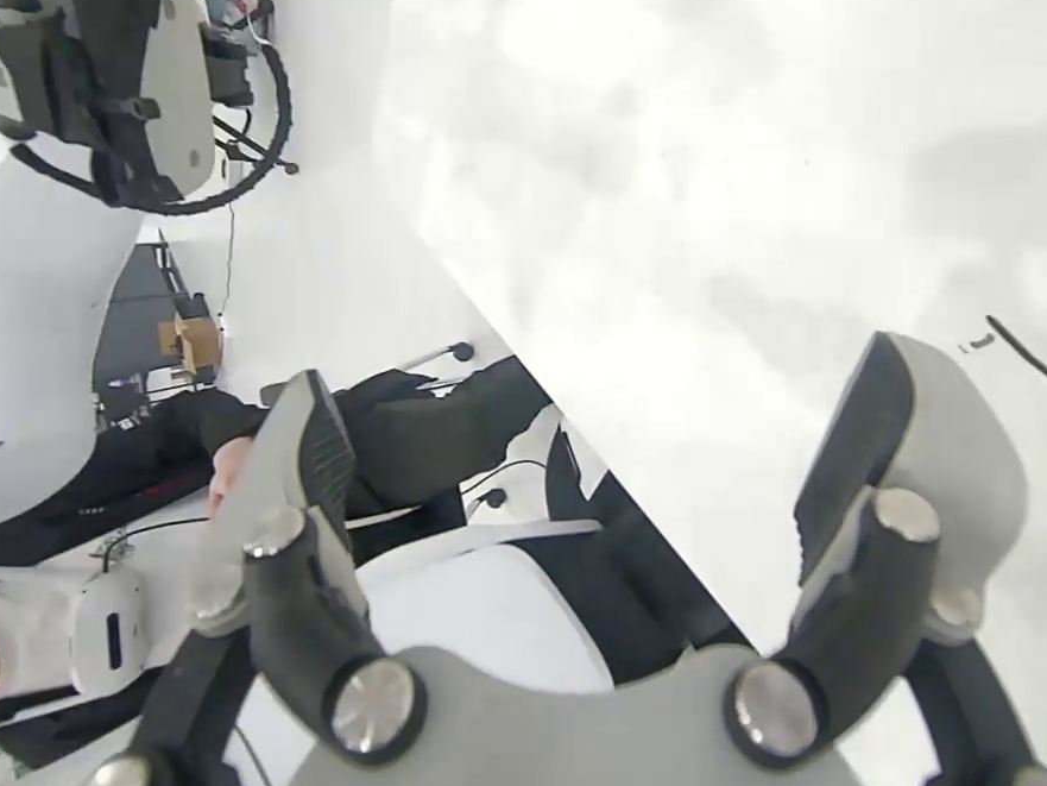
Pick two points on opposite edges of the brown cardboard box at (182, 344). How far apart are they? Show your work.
Actual span ≈ 41.8 cm
Endpoints: (161, 344), (220, 344)
Apparent span = 220 - 161 = 59 px
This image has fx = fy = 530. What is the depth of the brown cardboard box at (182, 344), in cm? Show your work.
Distance from the camera = focal length × actual span / apparent span = 530 × 41.8 / 59 = 375.5 cm
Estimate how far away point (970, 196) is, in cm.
19.6
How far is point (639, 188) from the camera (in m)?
0.297
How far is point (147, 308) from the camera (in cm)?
398.0
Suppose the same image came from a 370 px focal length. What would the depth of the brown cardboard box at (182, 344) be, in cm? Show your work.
Distance from the camera = focal length × actual span / apparent span = 370 × 41.8 / 59 = 262.1 cm
